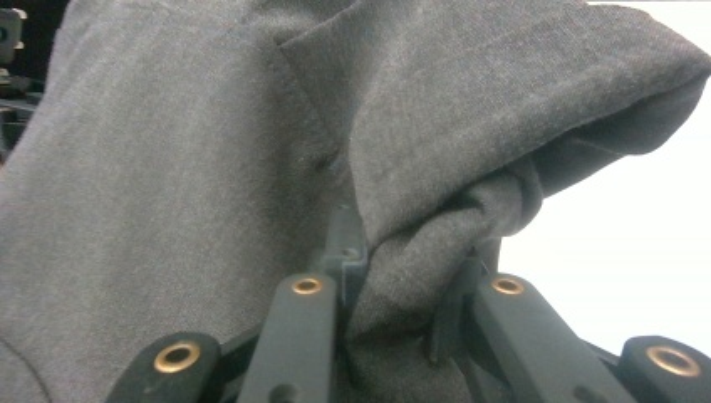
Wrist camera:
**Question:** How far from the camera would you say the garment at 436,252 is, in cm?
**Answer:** 7.0

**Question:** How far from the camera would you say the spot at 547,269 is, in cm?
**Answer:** 28.0

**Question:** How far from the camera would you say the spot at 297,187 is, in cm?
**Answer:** 13.3

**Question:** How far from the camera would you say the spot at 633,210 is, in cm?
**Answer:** 27.5

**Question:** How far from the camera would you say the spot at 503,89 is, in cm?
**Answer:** 7.3

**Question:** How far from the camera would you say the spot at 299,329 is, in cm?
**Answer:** 6.0

